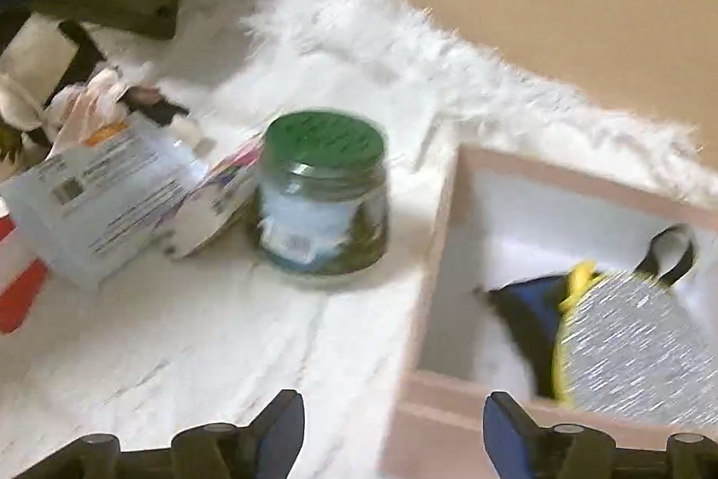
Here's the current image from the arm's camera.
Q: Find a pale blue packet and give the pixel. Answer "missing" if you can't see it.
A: (105, 196)
